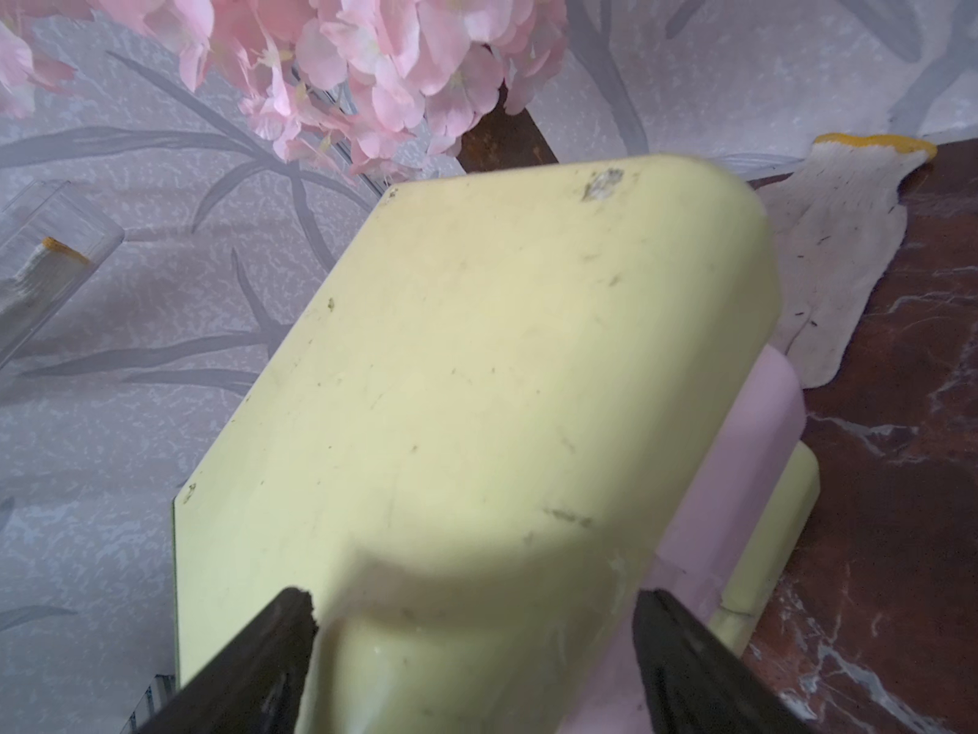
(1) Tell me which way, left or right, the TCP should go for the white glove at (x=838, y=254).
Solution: Hmm, right.
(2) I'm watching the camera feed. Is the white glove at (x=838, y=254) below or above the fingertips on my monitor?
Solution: The white glove at (x=838, y=254) appears above the fingertips in the picture.
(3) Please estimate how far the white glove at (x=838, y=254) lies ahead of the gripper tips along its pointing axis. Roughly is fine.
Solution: That'd be 0.23m.
